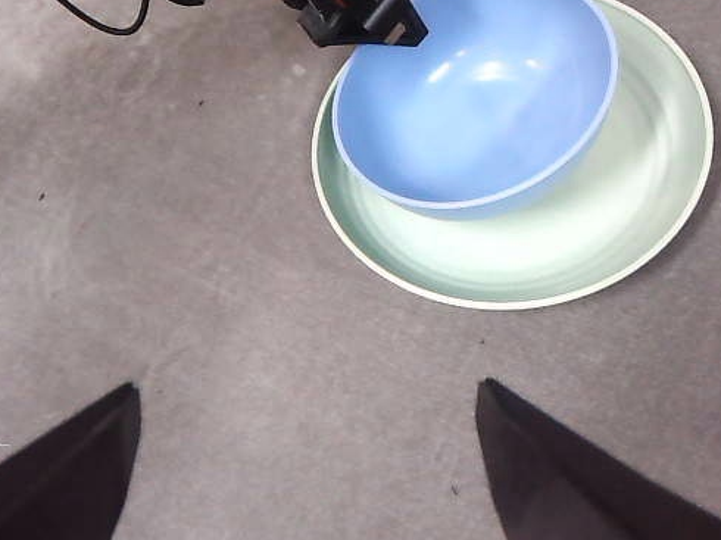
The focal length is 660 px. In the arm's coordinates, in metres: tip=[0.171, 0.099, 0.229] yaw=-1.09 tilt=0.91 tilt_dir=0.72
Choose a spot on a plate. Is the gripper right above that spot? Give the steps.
Plate: pixel (620, 208)
Spot straight below the gripper: (443, 527)
Offset right in the image: about 0.102 m
Offset up in the image: about 0.143 m
Image right, in the arm's axes = (cos(yaw), sin(yaw)) = (cos(-1.09), sin(-1.09)) = (0.462, -0.887)
Image up, in the arm's axes = (-sin(yaw), cos(yaw)) = (0.887, 0.462)
Move = offset right * image right + offset up * image up = 0.102 * (0.462, -0.887) + 0.143 * (0.887, 0.462) = (0.174, -0.024) m
Target = tip + move = (0.171, 0.099) + (0.174, -0.024) = (0.345, 0.075) m
Length of the move = sqrt(0.174^2 + (-0.024)^2) = 0.176 m
Lined up (within 0.02 m)? 0.176 >= 0.02, so no
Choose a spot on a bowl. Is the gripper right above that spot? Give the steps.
Bowl: pixel (473, 91)
Spot straight below the gripper: (443, 527)
Offset right in the image: about 0.040 m
Offset up in the image: about 0.226 m
Image right, in the arm's axes = (cos(yaw), sin(yaw)) = (cos(-1.09), sin(-1.09)) = (0.462, -0.887)
Image up, in the arm's axes = (-sin(yaw), cos(yaw)) = (0.887, 0.462)
Move = offset right * image right + offset up * image up = 0.040 * (0.462, -0.887) + 0.226 * (0.887, 0.462) = (0.219, 0.069) m
Target = tip + move = (0.171, 0.099) + (0.219, 0.069) = (0.390, 0.168) m
Length of the move = sqrt(0.219^2 + 0.069^2) = 0.230 m
Lined up (within 0.02 m)? 0.230 >= 0.02, so no
